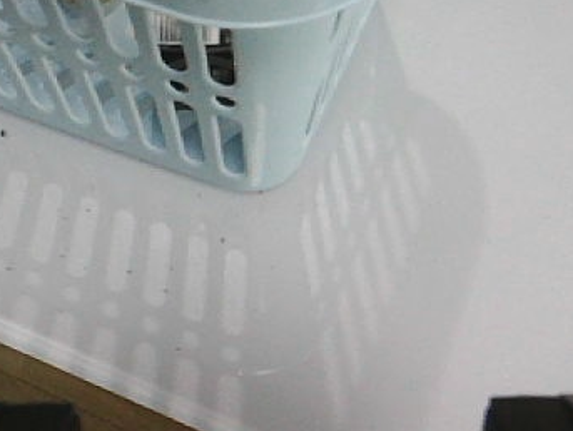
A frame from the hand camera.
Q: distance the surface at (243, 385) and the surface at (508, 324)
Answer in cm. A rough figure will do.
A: 12 cm
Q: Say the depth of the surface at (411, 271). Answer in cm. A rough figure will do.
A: 39 cm
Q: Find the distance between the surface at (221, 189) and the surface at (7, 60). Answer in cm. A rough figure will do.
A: 11 cm
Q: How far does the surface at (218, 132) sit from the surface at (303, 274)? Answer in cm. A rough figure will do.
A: 8 cm
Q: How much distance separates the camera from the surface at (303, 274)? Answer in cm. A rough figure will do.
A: 38 cm
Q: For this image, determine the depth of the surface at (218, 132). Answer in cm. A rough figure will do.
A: 34 cm
